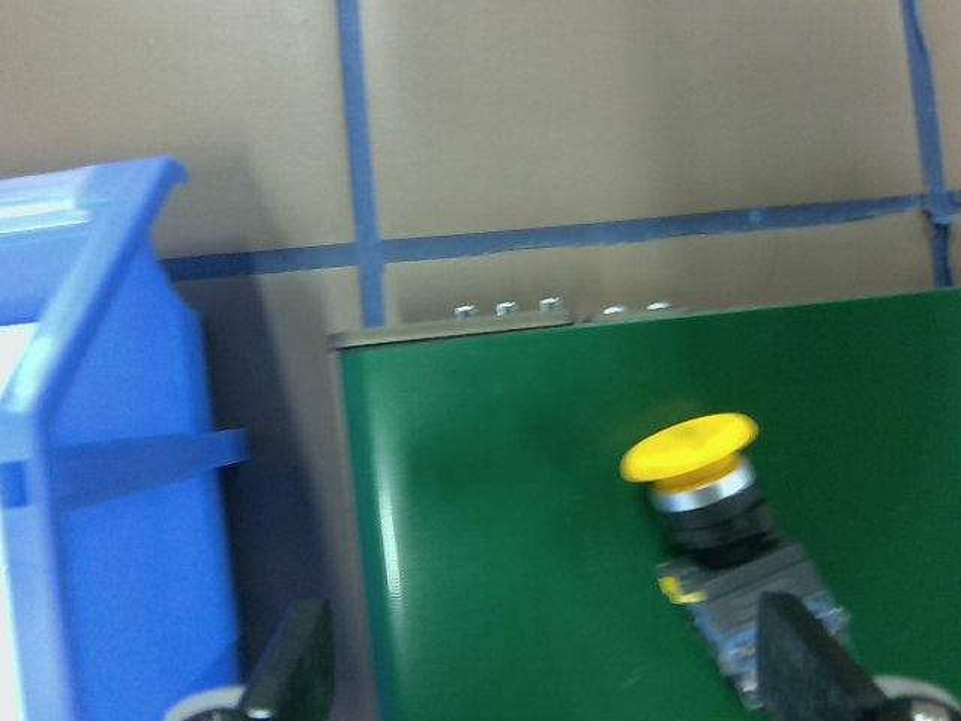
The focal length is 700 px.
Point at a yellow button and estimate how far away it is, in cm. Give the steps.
Position in the image: (685, 457)
Edges: (624, 477), (757, 433)
Apparent span = sqrt((757 - 624)**2 + (477 - 433)**2) = 140 px
Real span ~ 4.4 cm
Depth = focal length * real span / apparent span = 700 * 4.4 / 140 = 22.0 cm
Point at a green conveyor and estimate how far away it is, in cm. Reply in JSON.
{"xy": [512, 552], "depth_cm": 22.0}
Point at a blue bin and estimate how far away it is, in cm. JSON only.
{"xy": [117, 600], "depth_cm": 18.4}
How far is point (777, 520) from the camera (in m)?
0.220
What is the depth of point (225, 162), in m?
0.297
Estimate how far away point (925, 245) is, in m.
0.295
